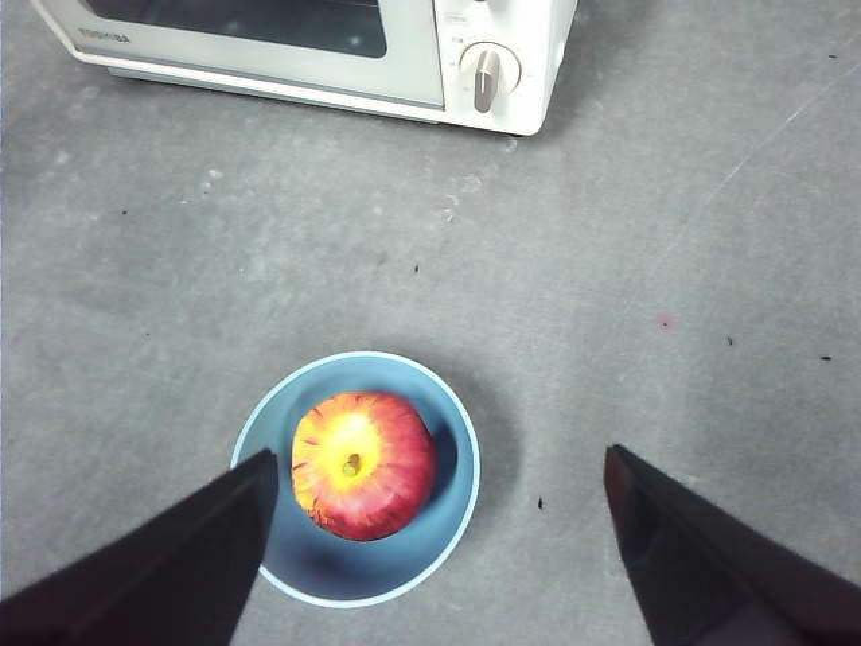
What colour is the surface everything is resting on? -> Gray
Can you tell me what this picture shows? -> A red and yellow apple sits in a blue bowl on a gray surface, with part of a white Toshiba toaster oven at the top and two dark gripper fingers at the bottom edge.
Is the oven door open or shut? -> The oven door is shut.
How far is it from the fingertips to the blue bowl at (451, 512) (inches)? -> ~7.5 in.
